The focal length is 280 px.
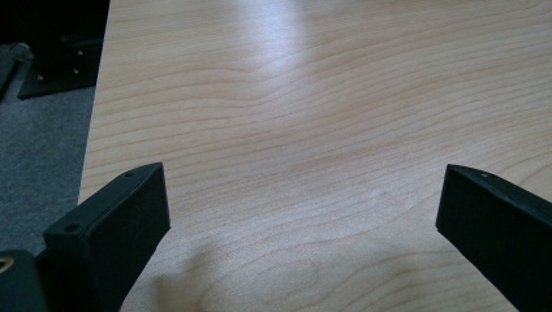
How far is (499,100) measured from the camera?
151 millimetres

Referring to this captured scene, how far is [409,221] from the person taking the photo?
114 millimetres

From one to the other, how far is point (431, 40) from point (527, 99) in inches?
2.58

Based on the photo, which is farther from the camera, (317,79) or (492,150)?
(317,79)

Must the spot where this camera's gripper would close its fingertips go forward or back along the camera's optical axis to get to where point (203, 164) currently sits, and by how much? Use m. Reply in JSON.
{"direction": "forward", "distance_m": 0.020}

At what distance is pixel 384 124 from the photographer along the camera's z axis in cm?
14.4

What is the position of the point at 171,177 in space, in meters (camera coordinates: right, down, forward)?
(-0.048, 0.010, 0.130)

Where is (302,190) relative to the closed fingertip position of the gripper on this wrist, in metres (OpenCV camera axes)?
(0.002, 0.008, 0.010)

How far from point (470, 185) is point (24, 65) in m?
1.65

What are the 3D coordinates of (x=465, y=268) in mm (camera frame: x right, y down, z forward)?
(70, 41, 103)

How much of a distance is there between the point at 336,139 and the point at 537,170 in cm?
9.0

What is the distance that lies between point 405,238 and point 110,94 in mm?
172

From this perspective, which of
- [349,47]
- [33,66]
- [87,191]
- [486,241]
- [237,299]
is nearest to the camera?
[486,241]

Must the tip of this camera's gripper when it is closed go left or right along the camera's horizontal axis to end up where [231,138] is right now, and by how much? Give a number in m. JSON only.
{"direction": "left", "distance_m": 0.032}

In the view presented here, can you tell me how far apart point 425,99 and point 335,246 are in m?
0.10

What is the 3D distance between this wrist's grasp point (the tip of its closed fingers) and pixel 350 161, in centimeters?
3.2

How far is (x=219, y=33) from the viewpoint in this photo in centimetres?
19.7

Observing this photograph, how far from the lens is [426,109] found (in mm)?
149

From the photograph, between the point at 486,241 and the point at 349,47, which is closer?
the point at 486,241

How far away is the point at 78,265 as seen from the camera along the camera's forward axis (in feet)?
0.18

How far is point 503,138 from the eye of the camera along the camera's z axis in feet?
0.45

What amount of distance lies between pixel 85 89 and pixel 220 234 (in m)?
1.26

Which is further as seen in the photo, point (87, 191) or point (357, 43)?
point (357, 43)

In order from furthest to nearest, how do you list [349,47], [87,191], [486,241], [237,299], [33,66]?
[33,66] → [349,47] → [87,191] → [237,299] → [486,241]

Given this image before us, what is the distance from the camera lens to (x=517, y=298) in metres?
0.07

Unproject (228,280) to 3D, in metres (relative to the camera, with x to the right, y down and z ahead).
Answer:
(-0.017, 0.046, 0.104)

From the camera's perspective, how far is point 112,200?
0.07m
